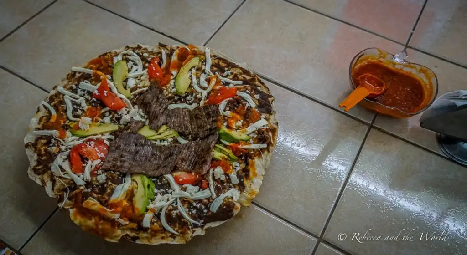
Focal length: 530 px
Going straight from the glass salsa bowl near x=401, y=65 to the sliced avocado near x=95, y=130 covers 51.2 cm.
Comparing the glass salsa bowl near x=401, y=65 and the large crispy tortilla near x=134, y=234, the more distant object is the glass salsa bowl.
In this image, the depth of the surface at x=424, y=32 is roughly 102.2 cm.
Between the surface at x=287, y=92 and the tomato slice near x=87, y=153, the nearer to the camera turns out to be the tomato slice near x=87, y=153.
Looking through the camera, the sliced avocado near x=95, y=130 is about 74.7 cm away.
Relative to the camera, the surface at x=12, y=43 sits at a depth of 97.8 cm.
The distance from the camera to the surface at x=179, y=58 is 82.8 cm.
